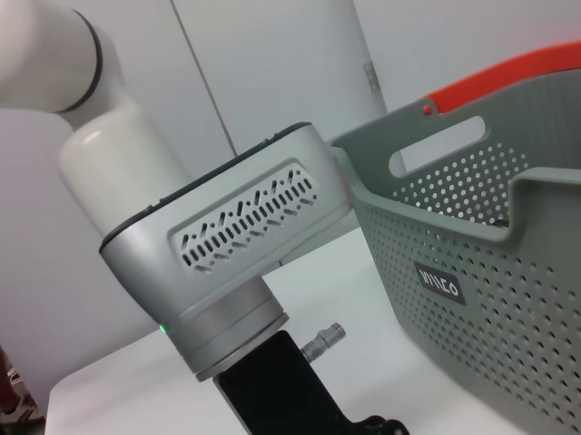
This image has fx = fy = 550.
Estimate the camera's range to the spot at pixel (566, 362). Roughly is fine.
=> 29 cm.
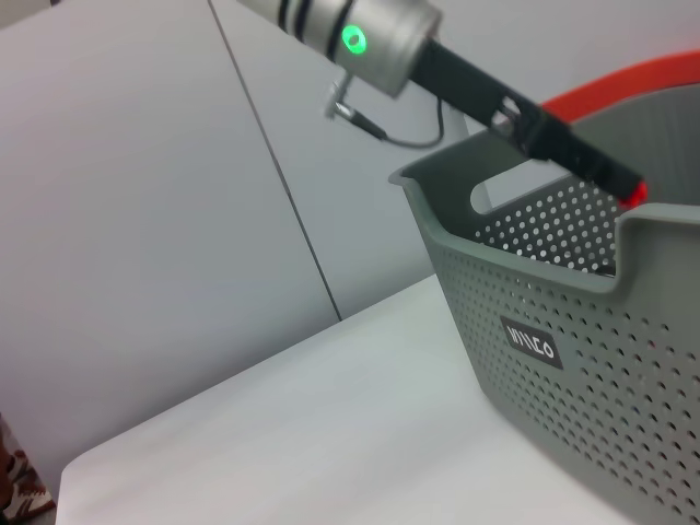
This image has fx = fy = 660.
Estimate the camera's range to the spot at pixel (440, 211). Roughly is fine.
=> 53 cm.
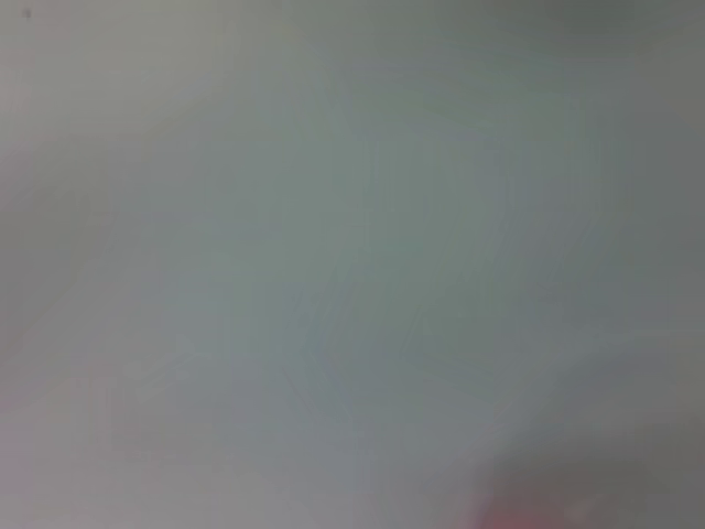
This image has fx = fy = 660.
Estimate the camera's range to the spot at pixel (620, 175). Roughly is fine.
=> 22 cm.
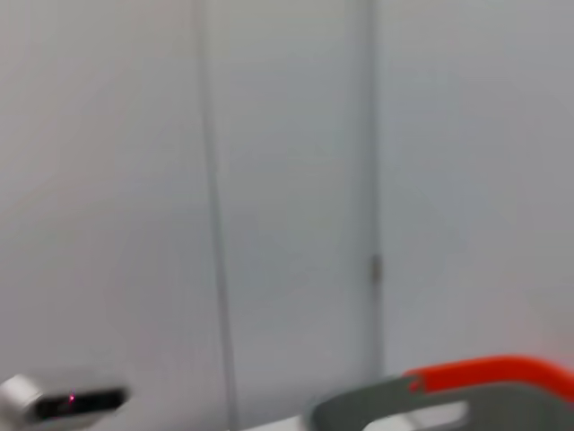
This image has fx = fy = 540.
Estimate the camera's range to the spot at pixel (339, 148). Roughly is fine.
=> 82 cm.
